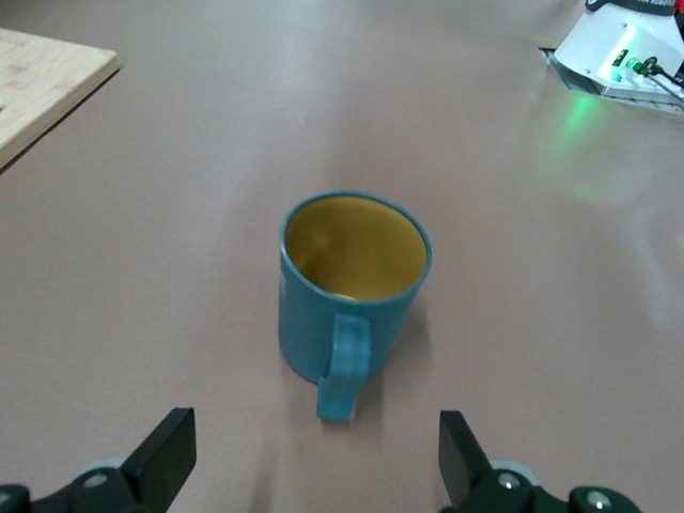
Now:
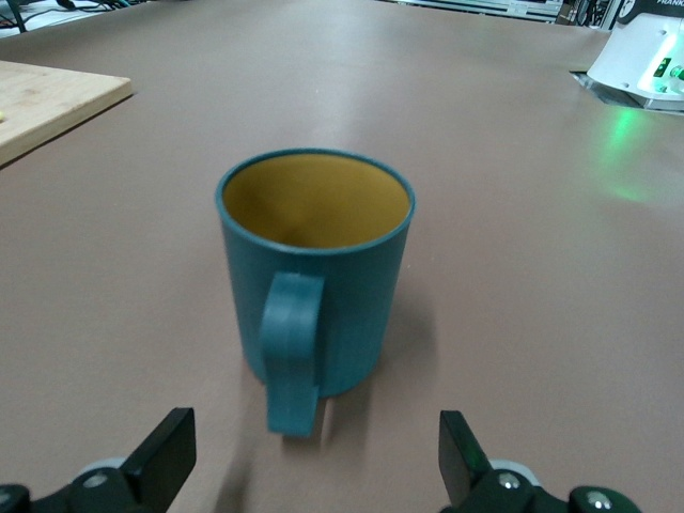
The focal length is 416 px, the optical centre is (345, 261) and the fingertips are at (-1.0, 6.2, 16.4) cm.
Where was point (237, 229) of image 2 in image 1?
[301, 278]
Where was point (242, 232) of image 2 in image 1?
[306, 282]
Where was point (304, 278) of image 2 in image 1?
[357, 319]
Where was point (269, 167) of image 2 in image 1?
[314, 209]
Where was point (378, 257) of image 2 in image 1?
[407, 300]
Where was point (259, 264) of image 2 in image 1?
[319, 307]
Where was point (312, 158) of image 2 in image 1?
[346, 200]
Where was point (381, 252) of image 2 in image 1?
[409, 297]
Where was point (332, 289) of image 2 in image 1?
[374, 323]
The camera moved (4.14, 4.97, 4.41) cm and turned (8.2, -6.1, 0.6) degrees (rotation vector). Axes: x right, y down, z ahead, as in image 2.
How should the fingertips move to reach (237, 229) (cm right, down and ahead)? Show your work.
Match in image 1: (301, 278)
Lens distortion: small
Without the rotation = (301, 278) rotated by (-8.2, 6.1, -0.6) degrees = (346, 338)
Parallax in x = 346 - 237 = 109 px
Pixels from centre = 346 - 345 = 1 px
Depth = (focal length · move right - pixels from centre · move ahead) / parallax = (416 · 4.14 - 1 · 4.41) / 109 = (1722.24 - 4.41) / 109 = 1717.83 / 109 = 15.8 cm
Right of the camera = (x - centre x) · depth / focal length = (237 - 345) · 15.8 / 416 = -4.1 cm
Down from the camera = (y - centre y) · depth / focal length = (229 - 261) · 15.8 / 416 = -1.2 cm
From the fingertips = (right, down, depth) - fingertips = (-4.1, -1.2, 15.8) - (-1.0, 6.2, 16.4) = (-3.1, -7.4, -0.6) cm
Is that point where the fingertips would close? no
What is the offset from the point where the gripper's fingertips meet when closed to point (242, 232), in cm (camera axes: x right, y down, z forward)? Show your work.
Match in image 1: (306, 282)
Lens distortion: small
Without the rotation = (306, 282) rotated by (-8.2, 6.1, -0.6) degrees = (351, 343)
Parallax in y = 343 - 232 = 111 px
Pixels from centre = 343 - 261 = 82 px
Depth = (focal length · move down - pixels from centre · move ahead) / parallax = (416 · 4.97 - 82 · 4.41) / 111 = (2067.52 - 361.62) / 111 = 1705.9 / 111 = 15.4 cm
Right of the camera = (x - centre x) · depth / focal length = (242 - 345) · 15.4 / 416 = -3.8 cm
Down from the camera = (y - centre y) · depth / focal length = (232 - 261) · 15.4 / 416 = -1.1 cm
From the fingertips = (right, down, depth) - fingertips = (-3.8, -1.1, 15.4) - (-1.0, 6.2, 16.4) = (-2.8, -7.3, -1.0) cm
Is that point where the fingertips would close? no
